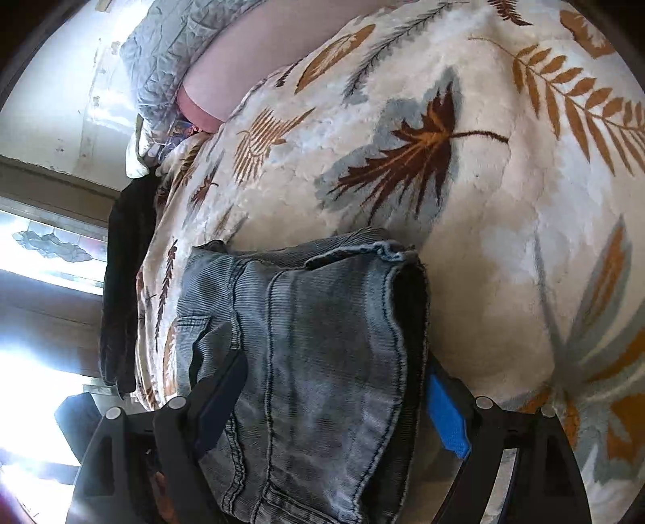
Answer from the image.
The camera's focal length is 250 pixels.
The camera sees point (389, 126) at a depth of 15.4cm.
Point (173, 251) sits 40.9cm from the camera.
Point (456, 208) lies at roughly 11.2cm from the camera.
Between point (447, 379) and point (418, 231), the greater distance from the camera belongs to point (418, 231).
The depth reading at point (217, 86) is 39.4cm.
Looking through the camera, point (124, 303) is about 52.8cm away.
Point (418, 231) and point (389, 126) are 9.3cm apart.
